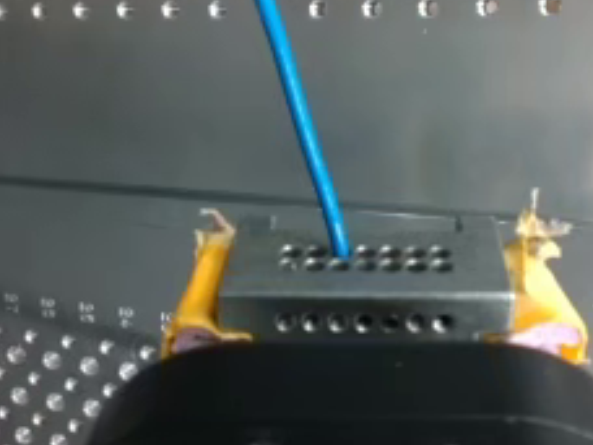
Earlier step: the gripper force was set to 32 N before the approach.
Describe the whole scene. A thin blue rod or cable comes down from the top and meets a metal piece with rows of holes. Torn yellow material sits on either side of that piece, and a black rounded part fills the bottom of the view. Behind them are grey metal surfaces with rows of shiny dots, and some numbers are marked at the left.
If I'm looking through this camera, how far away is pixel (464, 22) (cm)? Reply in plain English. Approximately 25.6 cm.
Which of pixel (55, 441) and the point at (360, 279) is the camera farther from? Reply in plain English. Pixel (55, 441) is farther.
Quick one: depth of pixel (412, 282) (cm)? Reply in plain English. I'd estimate 11.2 cm.
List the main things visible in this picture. A blue rod or cable, a metal piece with holes, torn yellow material on both sides, a black rounded part and grey metal surfaces with rows of shiny dots are in view.
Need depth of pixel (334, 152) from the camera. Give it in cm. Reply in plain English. It's about 28.5 cm away.
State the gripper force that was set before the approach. 32 N
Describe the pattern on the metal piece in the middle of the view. It has rows of small round holes on its top and front faces.
